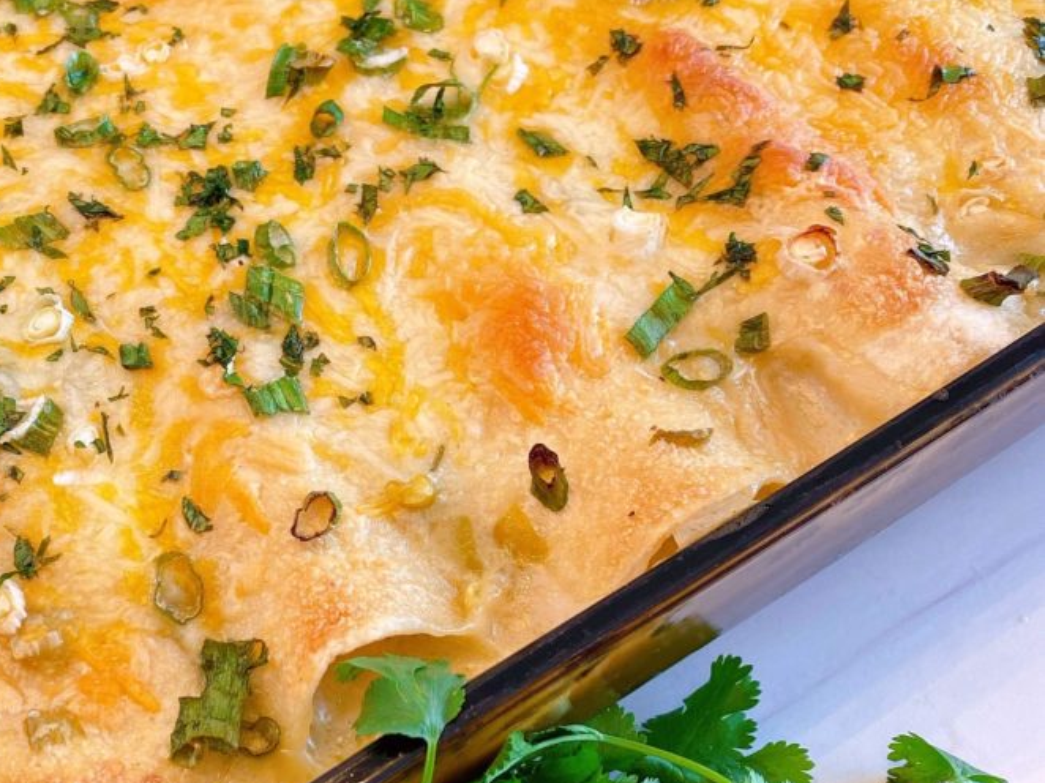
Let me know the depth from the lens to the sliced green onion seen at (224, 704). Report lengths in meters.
It's roughly 0.383 m from the lens.
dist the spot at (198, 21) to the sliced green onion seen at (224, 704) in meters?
Looks like 0.157 m.
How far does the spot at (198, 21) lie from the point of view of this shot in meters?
0.478 m from the camera.
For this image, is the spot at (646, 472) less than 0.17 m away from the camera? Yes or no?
No.
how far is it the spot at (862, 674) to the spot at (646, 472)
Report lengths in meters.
Close to 0.058 m.
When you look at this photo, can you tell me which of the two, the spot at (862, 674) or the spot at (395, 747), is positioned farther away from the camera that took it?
The farther one is the spot at (862, 674).
